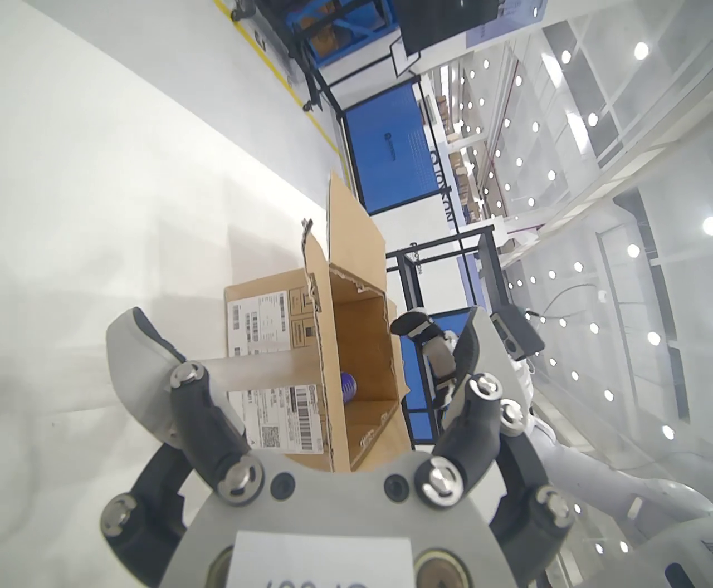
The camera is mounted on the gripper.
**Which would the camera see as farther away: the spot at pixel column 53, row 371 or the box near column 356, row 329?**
That's the box near column 356, row 329.

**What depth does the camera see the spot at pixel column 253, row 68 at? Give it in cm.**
Around 179.1 centimeters.

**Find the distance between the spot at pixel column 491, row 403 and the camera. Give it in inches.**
Around 3.1 inches.

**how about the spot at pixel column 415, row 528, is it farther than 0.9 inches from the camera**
Yes.

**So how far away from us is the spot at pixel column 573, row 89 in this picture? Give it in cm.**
The depth is 382.9 centimeters.

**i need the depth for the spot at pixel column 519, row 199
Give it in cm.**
Close to 559.3 centimeters.

